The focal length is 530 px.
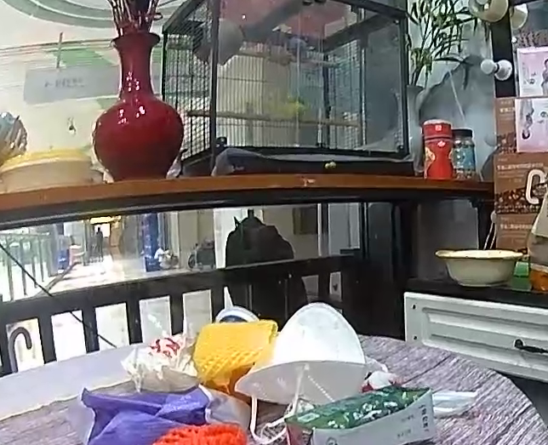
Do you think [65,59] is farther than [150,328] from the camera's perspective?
Yes

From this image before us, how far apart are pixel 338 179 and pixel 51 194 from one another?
0.618 meters

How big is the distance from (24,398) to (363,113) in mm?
1385

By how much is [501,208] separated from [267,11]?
819mm

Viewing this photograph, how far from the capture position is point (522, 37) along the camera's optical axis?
133.3cm

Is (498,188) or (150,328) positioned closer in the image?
(498,188)

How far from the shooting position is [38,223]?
96.5cm

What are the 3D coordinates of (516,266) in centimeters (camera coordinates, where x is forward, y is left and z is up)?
(107.0, -53.5, -8.8)

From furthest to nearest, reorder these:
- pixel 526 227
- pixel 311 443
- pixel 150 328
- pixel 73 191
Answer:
pixel 150 328 → pixel 526 227 → pixel 73 191 → pixel 311 443

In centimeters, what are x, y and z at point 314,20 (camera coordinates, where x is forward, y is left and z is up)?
(150.4, -8.9, 61.0)

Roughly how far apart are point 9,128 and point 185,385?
63.0cm

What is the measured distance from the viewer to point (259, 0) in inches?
50.18

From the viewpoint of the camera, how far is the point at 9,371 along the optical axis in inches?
51.47

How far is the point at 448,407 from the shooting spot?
1.486 ft

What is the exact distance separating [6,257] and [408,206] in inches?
52.67

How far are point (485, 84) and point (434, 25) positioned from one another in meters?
0.270

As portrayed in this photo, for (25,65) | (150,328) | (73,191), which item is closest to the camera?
(73,191)

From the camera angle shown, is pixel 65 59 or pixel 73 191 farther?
pixel 65 59

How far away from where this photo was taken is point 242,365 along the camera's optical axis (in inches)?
19.58

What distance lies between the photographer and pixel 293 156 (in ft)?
3.924

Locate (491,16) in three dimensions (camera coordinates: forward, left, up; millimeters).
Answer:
(1391, -595, 644)

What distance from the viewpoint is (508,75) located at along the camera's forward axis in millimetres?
1371

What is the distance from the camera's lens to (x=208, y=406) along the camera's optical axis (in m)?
0.445
